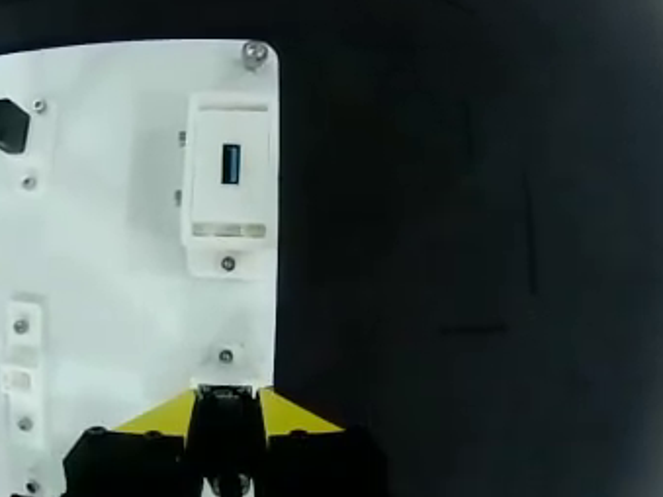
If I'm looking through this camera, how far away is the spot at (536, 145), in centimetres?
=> 17.3 cm, roughly.
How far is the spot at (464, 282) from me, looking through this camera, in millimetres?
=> That's 160 mm.
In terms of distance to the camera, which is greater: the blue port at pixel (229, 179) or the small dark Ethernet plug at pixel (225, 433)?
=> The blue port sits farther back.
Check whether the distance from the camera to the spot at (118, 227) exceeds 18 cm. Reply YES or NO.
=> NO
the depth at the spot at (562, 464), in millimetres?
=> The spot at (562, 464) sits about 168 mm away.
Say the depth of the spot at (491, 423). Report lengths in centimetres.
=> Looks like 15.9 cm.
